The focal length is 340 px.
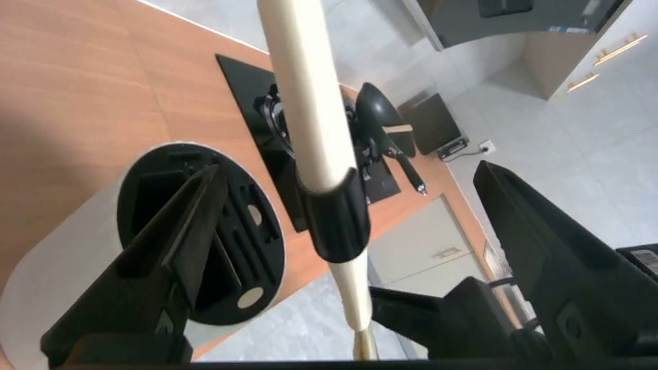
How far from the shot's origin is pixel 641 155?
4.930 feet

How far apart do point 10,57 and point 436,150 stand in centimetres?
151.8

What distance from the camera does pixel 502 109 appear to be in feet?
5.808

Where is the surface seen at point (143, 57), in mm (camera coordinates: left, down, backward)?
(300, -209, -527)

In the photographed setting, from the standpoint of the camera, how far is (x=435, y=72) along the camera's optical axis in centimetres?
148.1

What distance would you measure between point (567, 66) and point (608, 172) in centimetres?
69.8

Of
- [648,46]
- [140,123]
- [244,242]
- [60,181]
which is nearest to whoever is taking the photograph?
[244,242]

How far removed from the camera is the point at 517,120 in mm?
1737

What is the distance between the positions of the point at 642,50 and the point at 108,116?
2.074 metres

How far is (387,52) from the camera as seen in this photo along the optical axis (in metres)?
1.182

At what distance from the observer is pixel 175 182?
0.218m

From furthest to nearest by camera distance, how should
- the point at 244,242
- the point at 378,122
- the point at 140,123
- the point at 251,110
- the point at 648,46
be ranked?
the point at 648,46
the point at 378,122
the point at 251,110
the point at 140,123
the point at 244,242

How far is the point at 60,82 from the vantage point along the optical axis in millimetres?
391

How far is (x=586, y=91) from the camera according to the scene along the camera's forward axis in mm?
1591

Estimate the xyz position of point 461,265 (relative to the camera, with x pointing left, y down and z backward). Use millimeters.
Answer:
(-698, 418, -1753)

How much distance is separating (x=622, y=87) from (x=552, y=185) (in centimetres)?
53.3

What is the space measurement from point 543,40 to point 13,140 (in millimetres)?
1590

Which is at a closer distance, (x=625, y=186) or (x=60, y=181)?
(x=60, y=181)

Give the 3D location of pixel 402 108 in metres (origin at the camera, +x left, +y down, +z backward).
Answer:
(-0.376, -0.406, -1.710)

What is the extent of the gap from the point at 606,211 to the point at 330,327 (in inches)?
56.81

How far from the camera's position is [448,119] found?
1.562m

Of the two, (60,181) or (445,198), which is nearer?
(60,181)

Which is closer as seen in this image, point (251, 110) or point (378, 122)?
point (251, 110)
